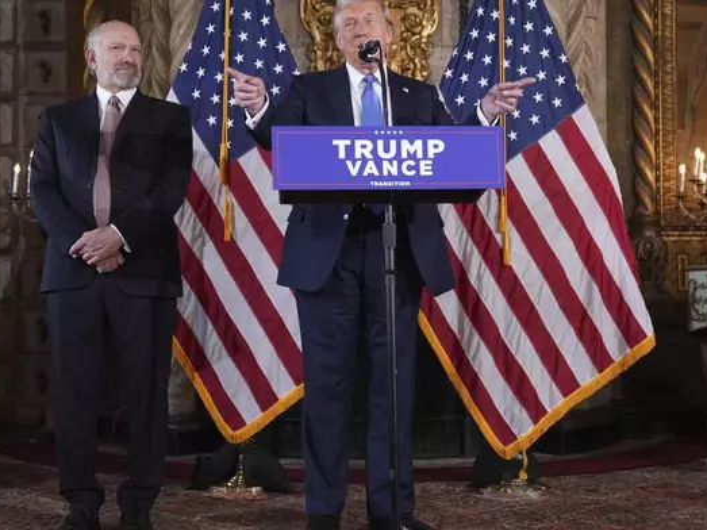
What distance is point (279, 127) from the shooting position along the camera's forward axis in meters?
3.17

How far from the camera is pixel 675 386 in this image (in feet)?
23.8

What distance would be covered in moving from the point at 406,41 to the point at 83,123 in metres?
2.55

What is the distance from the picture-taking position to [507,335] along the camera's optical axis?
16.8ft

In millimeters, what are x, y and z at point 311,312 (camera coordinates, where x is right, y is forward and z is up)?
(-147, 3987, -168)

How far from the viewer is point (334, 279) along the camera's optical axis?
3971mm

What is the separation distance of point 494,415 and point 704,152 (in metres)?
3.01

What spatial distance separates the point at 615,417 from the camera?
6902 mm

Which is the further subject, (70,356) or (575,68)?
(575,68)

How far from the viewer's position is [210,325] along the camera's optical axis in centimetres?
519

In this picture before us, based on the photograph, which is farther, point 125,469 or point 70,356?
point 125,469

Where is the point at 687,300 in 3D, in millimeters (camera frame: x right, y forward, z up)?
(2098, 7142, -225)

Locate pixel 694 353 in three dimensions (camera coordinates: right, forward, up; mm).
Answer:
(2175, 7255, -565)

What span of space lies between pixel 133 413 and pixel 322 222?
1.04 metres

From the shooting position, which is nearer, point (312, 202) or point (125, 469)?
point (312, 202)

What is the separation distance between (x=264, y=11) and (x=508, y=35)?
1117 millimetres

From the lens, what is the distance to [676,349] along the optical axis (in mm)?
7252

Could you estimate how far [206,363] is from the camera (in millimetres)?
5170

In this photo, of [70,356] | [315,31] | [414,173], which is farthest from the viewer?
[315,31]

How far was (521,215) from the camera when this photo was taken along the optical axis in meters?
5.09

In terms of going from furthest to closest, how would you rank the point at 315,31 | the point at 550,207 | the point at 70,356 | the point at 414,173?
the point at 315,31 > the point at 550,207 > the point at 70,356 > the point at 414,173

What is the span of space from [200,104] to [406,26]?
5.35 feet

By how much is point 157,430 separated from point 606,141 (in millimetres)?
3869
